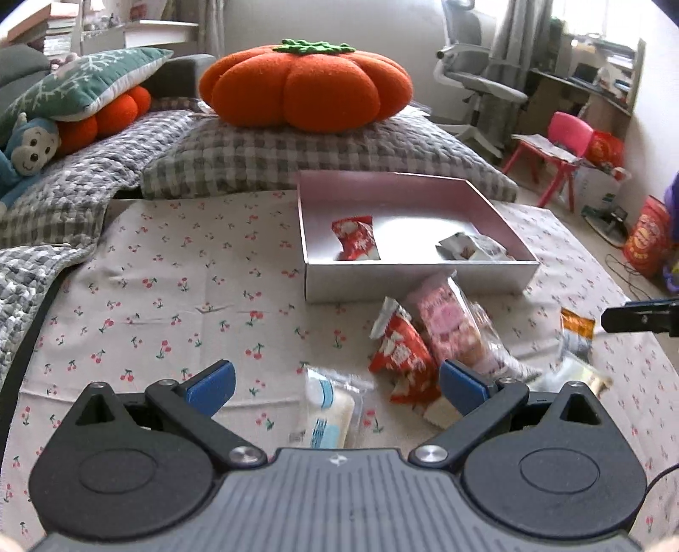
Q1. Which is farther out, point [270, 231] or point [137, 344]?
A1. point [270, 231]

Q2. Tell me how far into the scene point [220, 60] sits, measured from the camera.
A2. approx. 415 mm

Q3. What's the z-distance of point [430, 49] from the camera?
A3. approx. 1717 mm

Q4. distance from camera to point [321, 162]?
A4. approx. 436 mm

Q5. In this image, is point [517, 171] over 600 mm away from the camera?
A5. yes

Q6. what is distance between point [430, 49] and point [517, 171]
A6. approx. 1105 mm

